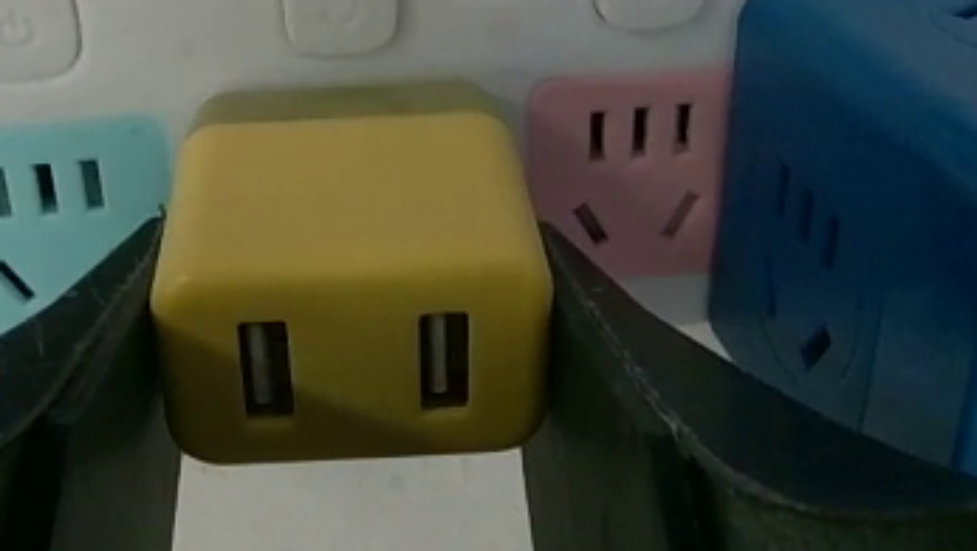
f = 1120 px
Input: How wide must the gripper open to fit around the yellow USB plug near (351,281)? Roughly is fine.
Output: 4cm
